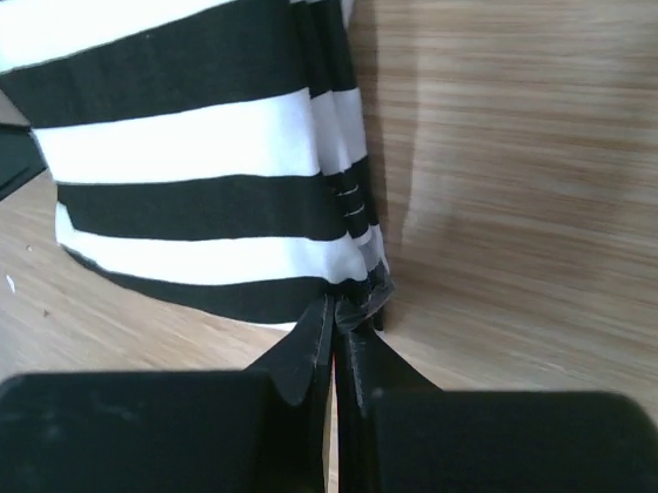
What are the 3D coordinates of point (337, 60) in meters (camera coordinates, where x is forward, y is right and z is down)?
(0.113, 0.002, -0.046)

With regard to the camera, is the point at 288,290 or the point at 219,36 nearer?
the point at 219,36

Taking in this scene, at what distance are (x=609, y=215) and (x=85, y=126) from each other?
15.7 centimetres

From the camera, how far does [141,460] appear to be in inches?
1.22

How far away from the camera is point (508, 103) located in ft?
0.338

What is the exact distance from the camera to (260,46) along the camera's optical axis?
0.352 feet

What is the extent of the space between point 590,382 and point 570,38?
8.4cm

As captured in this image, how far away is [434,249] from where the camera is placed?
0.129 m

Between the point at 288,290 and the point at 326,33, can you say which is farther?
the point at 288,290

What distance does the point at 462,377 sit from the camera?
0.141 metres

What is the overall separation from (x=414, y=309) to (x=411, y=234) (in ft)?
0.083

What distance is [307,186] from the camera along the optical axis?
4.74 inches

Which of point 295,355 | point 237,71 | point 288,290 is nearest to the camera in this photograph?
point 295,355

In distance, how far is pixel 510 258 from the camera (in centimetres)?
11.7

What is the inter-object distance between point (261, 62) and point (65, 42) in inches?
3.02

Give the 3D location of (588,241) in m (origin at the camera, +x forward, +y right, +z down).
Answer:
(0.104, 0.060, -0.001)

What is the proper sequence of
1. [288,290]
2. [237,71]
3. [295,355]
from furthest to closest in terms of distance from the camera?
[288,290] > [237,71] > [295,355]

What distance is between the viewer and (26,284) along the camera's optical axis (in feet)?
1.078

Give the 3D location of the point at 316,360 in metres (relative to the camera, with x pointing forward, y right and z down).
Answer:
(0.088, -0.002, 0.022)

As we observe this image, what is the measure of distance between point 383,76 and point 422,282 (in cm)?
5.9

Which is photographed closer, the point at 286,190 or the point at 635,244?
the point at 635,244

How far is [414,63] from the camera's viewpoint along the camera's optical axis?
0.112m

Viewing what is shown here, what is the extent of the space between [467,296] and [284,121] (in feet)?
0.225
